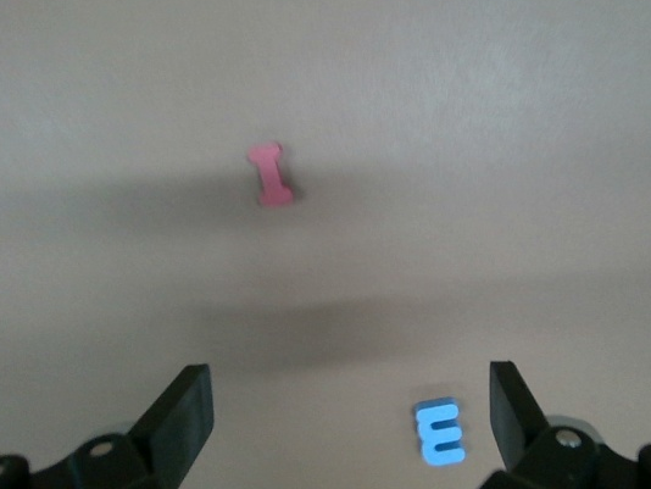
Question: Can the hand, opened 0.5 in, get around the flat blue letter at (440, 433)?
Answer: nope

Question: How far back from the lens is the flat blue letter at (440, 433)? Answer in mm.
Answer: 272

